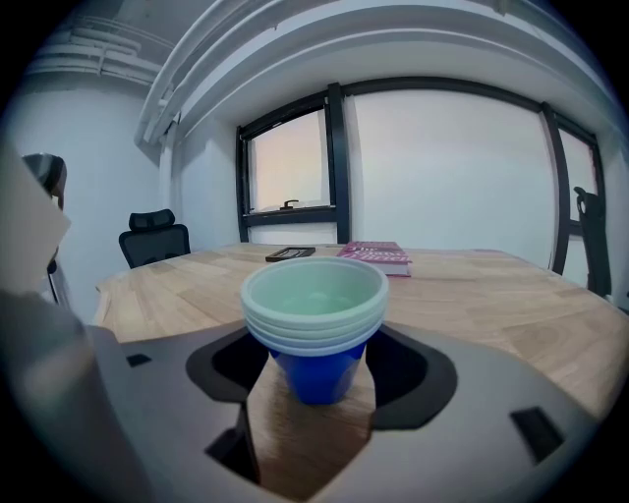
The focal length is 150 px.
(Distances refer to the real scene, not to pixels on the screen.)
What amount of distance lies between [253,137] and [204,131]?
1.539ft

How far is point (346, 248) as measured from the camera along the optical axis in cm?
41.1

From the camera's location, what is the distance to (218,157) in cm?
99.5

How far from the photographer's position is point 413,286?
228mm

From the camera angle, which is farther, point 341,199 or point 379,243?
point 341,199

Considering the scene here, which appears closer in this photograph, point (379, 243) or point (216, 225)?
point (379, 243)

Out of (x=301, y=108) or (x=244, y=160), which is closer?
(x=301, y=108)

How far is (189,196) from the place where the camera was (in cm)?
120.2

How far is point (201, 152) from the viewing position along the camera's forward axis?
1001 mm

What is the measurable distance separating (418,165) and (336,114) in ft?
1.93

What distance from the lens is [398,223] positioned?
0.83 m

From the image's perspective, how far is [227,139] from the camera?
1029 millimetres

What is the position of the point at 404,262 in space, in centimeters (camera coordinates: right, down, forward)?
(18.3, 3.5, 27.2)

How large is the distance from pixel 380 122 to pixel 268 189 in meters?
0.97

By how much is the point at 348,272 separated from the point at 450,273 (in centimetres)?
31.5

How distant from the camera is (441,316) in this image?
142 mm

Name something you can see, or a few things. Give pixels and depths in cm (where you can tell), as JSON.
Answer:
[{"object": "pink book", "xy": [373, 254], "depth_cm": 33.0}, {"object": "black office chair", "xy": [152, 239]}]

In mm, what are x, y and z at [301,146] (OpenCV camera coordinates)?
(-97, -732, 975)
